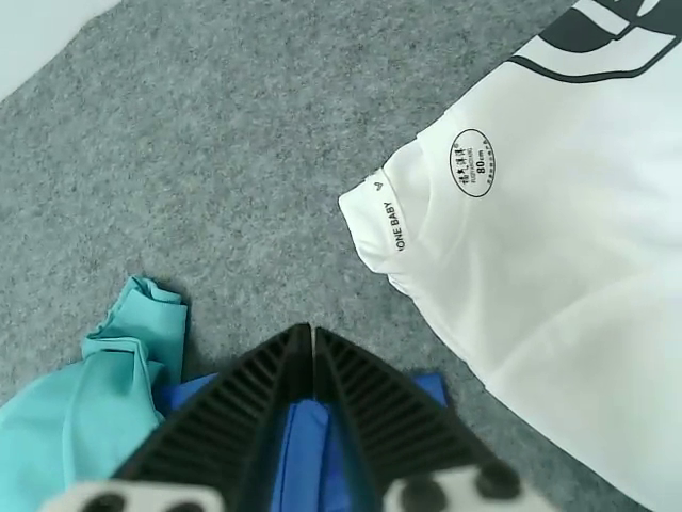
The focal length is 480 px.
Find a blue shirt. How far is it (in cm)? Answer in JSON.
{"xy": [304, 437], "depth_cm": 23.0}
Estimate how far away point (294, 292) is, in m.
0.273
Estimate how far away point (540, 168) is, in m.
0.226
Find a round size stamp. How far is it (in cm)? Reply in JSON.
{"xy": [471, 162], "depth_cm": 22.7}
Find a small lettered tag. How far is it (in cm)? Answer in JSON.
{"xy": [394, 219], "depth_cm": 22.6}
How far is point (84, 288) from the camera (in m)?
0.329
